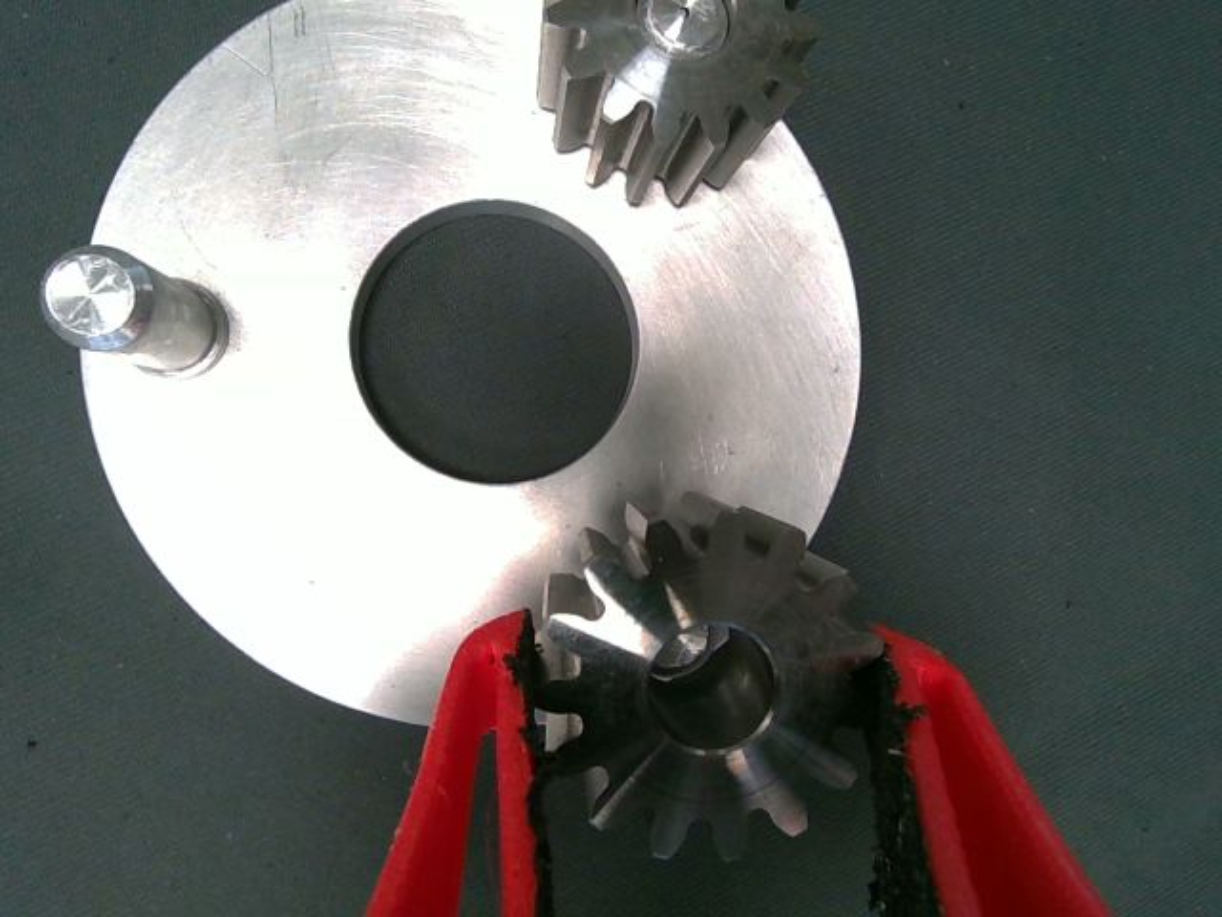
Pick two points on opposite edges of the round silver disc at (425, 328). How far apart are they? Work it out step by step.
Actual span: about 13.3 cm
Endpoints: (113, 484), (794, 144)
Span in pixels = sqrt((794 - 113)^2 + (484 - 144)^2) = 761 px
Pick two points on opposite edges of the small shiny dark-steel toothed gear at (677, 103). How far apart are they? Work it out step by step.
Actual span: about 4.2 cm
Endpoints: (541, 103), (789, 103)
Span in pixels = 789 - 541 = 248 px
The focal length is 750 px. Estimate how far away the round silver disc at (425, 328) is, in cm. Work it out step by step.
Depth = focal length * actual span / span in pixels = 750 * 13.3 / 761 = 13.1 cm
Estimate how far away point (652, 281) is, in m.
0.135
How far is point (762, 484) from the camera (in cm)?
13.8
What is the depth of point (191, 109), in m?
0.122
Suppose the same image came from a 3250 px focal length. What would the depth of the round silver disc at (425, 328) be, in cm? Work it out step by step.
Depth = focal length * actual span / span in pixels = 3250 * 13.3 / 761 = 56.8 cm
